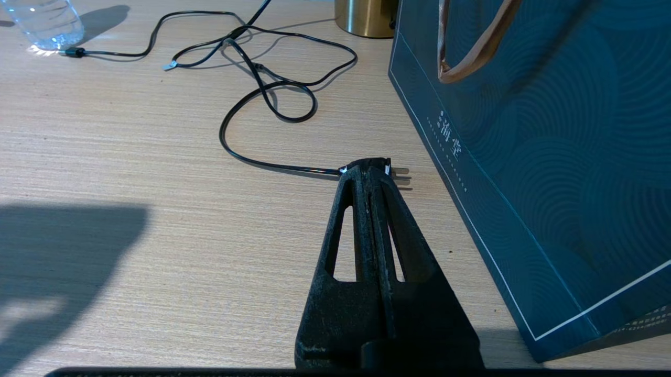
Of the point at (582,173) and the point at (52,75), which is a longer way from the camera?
point at (52,75)
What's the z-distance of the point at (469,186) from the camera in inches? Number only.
9.9
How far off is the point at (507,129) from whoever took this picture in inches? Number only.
7.9
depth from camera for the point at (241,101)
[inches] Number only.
14.3
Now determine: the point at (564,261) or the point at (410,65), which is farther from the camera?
point at (410,65)
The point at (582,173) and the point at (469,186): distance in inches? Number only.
3.8
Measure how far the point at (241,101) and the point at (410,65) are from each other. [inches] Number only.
7.0
